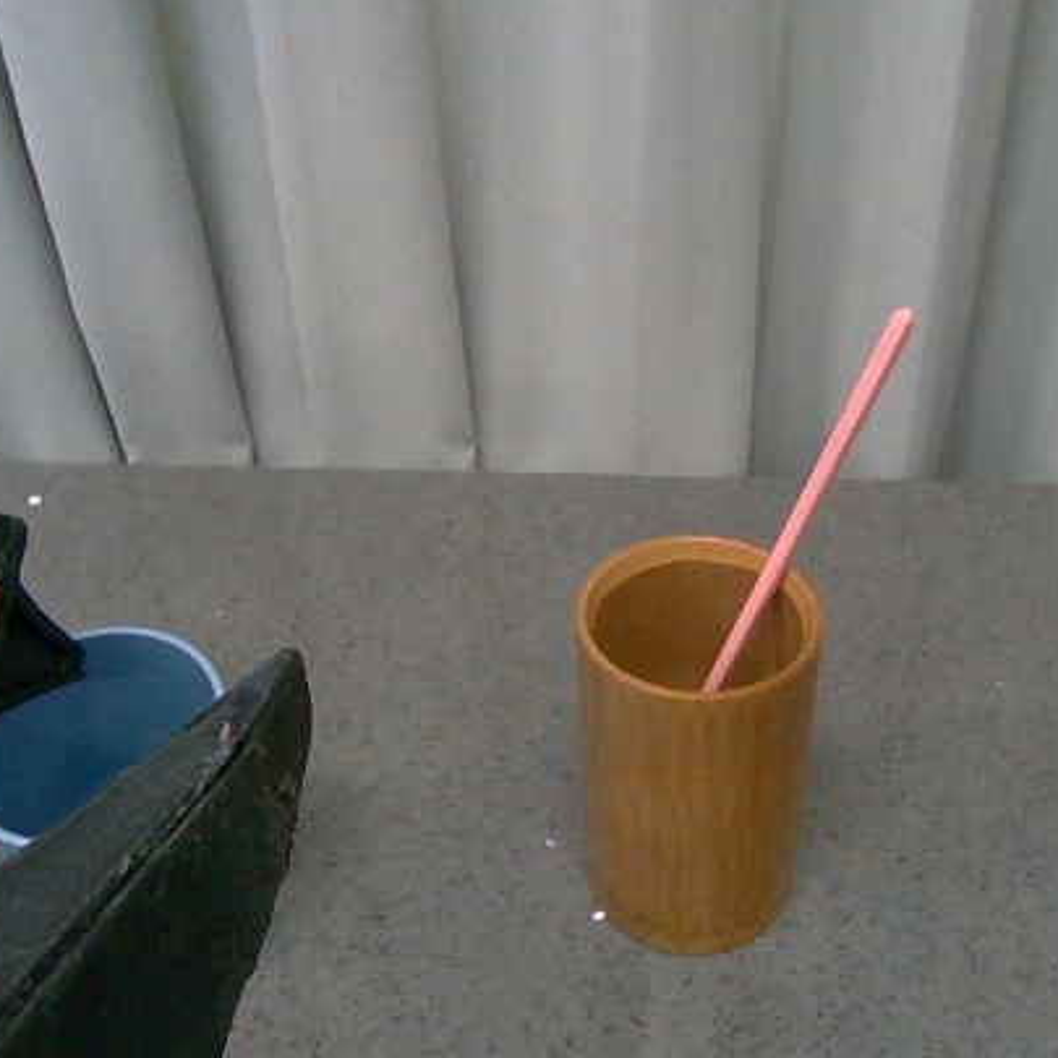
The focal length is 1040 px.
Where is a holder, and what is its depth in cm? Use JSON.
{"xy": [701, 758], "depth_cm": 31.9}
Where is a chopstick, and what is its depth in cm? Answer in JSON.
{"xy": [818, 489], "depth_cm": 34.8}
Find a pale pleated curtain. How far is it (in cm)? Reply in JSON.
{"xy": [581, 118], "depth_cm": 54.7}
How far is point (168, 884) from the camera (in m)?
0.07
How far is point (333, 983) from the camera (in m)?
0.36
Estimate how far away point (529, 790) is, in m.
0.44
